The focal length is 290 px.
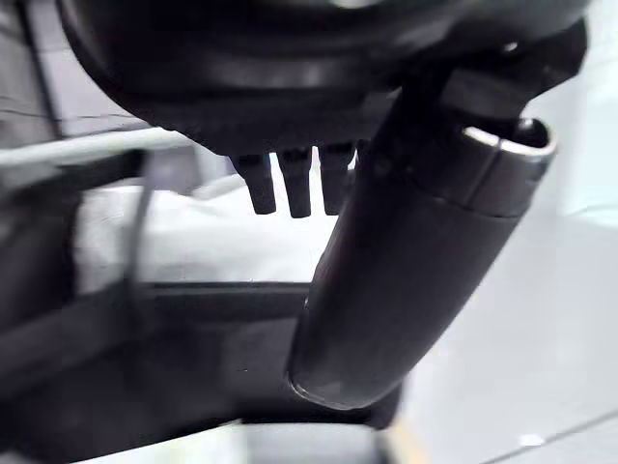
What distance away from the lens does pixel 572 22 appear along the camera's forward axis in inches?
1.67

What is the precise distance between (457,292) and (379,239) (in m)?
0.021

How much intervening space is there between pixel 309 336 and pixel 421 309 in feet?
0.108

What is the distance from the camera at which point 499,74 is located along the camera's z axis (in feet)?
0.158

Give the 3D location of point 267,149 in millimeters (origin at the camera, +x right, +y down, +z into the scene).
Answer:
(-14, -25, 78)

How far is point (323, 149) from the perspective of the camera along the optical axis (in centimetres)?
11.3

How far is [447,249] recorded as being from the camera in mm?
59

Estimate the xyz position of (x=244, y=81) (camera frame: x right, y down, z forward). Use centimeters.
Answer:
(-1.3, -2.8, 5.1)

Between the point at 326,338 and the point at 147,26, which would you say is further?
the point at 326,338

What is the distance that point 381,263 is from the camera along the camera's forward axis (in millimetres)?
63

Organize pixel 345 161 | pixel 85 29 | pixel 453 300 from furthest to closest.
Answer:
pixel 345 161, pixel 453 300, pixel 85 29

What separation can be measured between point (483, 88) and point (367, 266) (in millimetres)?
38

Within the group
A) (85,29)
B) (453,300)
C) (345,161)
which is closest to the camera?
(85,29)

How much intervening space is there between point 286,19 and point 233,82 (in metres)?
0.014

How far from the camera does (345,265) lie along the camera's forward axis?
0.069 m

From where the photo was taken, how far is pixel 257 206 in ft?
0.509

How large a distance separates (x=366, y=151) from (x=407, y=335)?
0.145 ft

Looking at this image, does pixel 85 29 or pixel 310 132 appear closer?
pixel 85 29

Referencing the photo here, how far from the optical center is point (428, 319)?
69mm

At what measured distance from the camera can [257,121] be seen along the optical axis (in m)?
0.062

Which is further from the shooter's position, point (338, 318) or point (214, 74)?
point (338, 318)

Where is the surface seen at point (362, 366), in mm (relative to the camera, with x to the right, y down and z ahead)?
(11, 33, 80)
